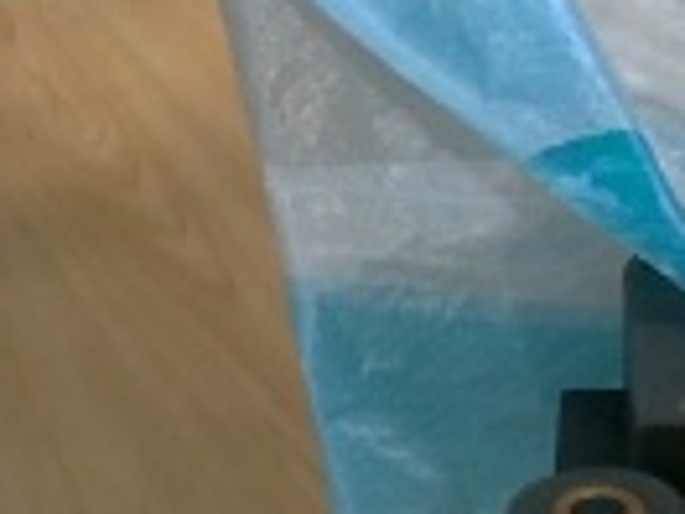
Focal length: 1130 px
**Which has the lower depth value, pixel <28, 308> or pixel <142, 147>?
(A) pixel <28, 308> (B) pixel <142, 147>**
(A)

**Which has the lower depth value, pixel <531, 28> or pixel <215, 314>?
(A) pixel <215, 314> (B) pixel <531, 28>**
(B)

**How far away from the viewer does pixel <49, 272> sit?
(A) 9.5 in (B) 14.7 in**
(B)

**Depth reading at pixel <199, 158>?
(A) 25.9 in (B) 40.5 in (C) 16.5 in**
(C)

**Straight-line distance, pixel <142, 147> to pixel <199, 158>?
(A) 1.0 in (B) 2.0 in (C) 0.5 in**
(A)

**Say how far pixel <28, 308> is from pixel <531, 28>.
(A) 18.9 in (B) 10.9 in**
(B)

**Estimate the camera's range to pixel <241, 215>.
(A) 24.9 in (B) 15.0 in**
(B)

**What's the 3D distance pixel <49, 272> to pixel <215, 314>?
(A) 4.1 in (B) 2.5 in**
(B)

